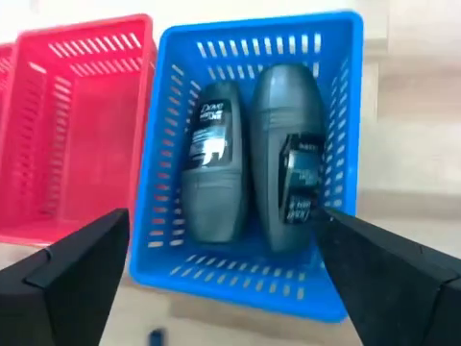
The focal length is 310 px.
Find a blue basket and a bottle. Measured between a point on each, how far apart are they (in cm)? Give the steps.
Blue basket: pixel (213, 52), depth ≈ 19.5 cm
Bottle: pixel (213, 187), depth ≈ 18.1 cm
Gap in the image plane ≈ 8.4 cm
Depth gap = 19.5 − 18.1 = 1.4 cm
Distance = √(gap in the image plane² + depth gap²) = √(8.4² + 1.4²) = 8.5 cm
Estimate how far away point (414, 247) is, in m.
0.076
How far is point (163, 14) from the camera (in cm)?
26.4
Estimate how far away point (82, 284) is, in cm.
7.2
